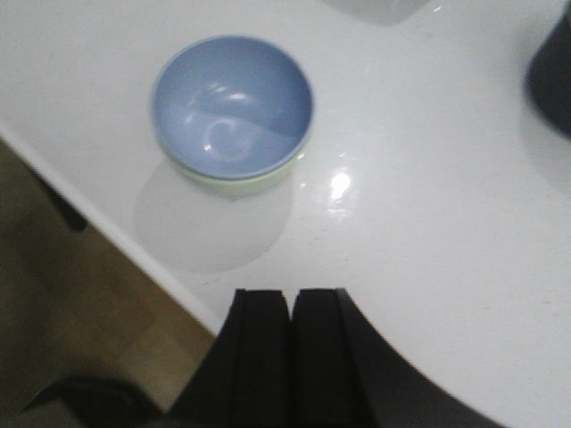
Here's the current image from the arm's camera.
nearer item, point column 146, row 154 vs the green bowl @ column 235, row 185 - The green bowl @ column 235, row 185
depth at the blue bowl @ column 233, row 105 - 42.4 cm
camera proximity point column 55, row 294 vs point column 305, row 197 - Point column 305, row 197
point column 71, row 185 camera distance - 40.6 cm
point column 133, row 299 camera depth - 113.0 cm
